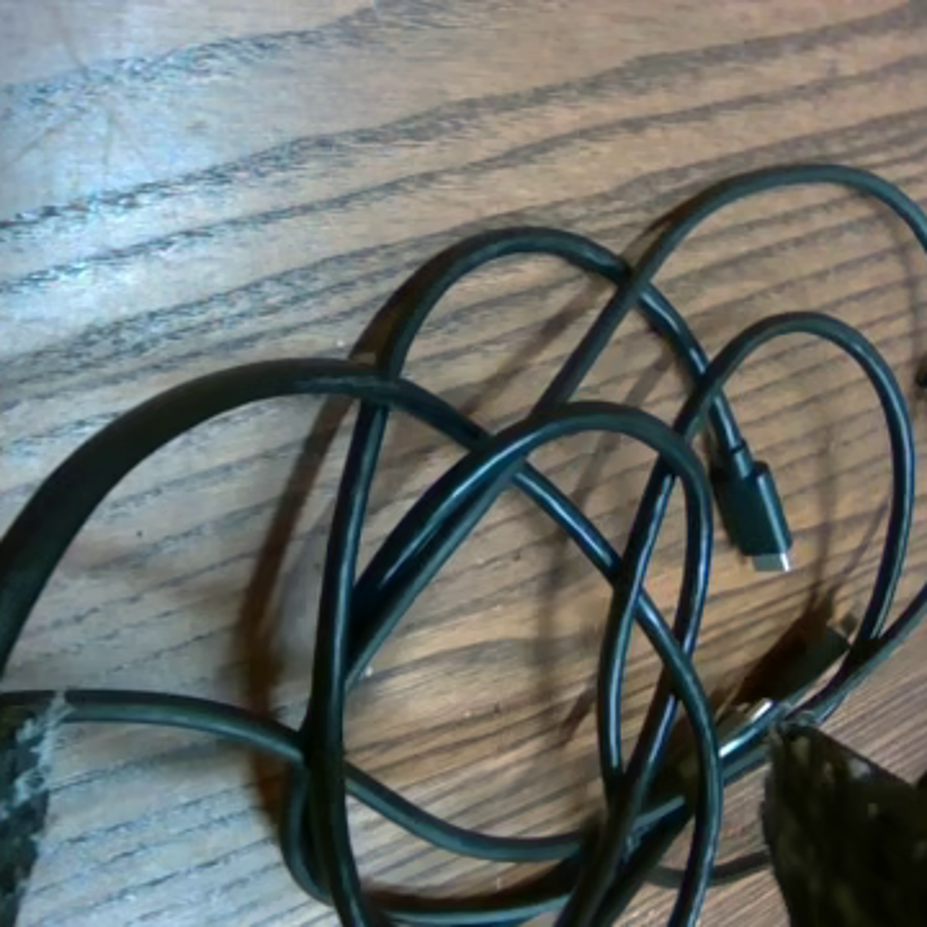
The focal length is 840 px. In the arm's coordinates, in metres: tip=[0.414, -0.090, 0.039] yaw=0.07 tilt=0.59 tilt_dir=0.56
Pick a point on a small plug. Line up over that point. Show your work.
Small plug: pixel (742, 480)
Spot straight below the gripper: (258, 622)
Error right in the image ≈ 0.111 m
Error up in the image ≈ 0.013 m
Image right, in the arm's axes = (cos(yaw), sin(yaw)) = (cos(0.07), sin(0.07)) = (0.998, 0.070)
Image up, in the arm's axes = (-sin(yaw), cos(yaw)) = (-0.070, 0.998)
Move = error right × image right + error up × image up = 0.111 × (0.998, 0.070) + 0.013 × (-0.070, 0.998) = (0.110, 0.021) m
Goal = tip + move = (0.414, -0.090) + (0.110, 0.021) = (0.524, -0.069) m
Distance to move = √(0.110² + 0.021²) = 0.112 m
Lined up already (within 0.02 m)? 0.112 ≥ 0.02, so no
